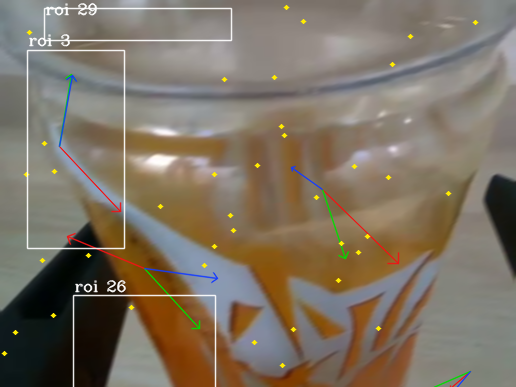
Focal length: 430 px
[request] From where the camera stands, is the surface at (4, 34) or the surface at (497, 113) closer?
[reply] the surface at (497, 113)
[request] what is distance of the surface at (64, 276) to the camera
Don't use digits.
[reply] ninety-one millimetres
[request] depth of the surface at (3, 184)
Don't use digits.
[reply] three hundred fifty millimetres
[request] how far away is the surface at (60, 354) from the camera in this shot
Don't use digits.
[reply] seventy-five millimetres
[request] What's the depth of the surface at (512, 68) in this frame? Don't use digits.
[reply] three hundred seventy-nine millimetres
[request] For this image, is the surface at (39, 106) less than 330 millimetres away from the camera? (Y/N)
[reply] N
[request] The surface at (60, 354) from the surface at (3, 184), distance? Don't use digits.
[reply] three hundred twenty-three millimetres
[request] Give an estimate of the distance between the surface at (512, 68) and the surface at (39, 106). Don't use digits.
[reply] four hundred sixty-five millimetres
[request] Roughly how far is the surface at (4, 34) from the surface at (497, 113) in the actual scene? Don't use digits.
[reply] five hundred thirty-three millimetres
